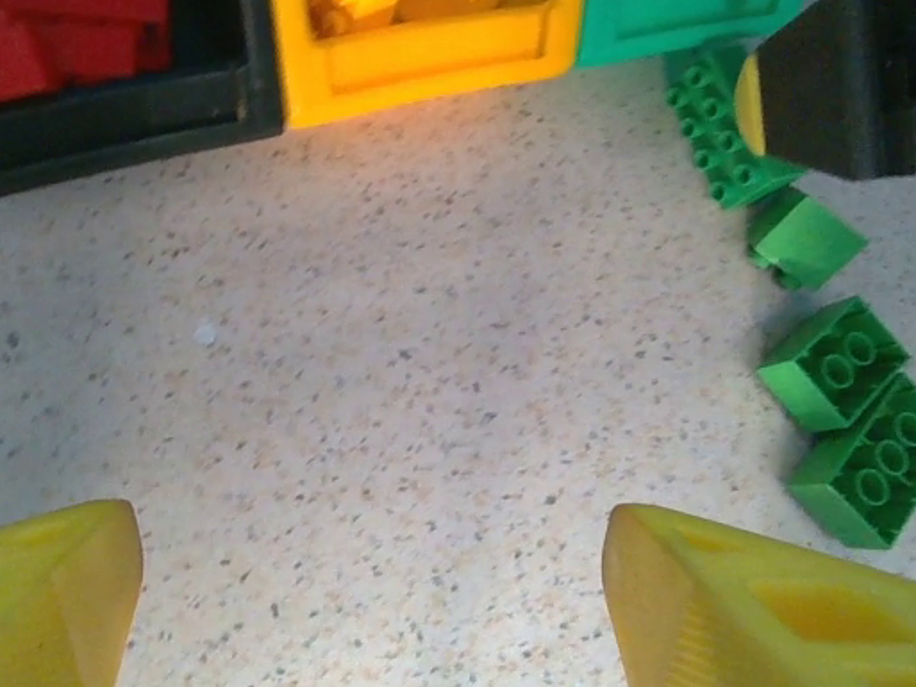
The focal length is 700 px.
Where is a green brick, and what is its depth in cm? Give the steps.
Location: (838, 359)
Edge pixels: (785, 409), (881, 325)
Size in the image = √((881 - 785)² + (409 - 325)²) = 128 px
Physical size ≈ 5.2 cm
Distance = focal length × physical size / size in the image = 700 × 5.2 / 128 = 28.4 cm
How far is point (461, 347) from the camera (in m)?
0.26
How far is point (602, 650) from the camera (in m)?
0.24
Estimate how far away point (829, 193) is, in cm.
32.4
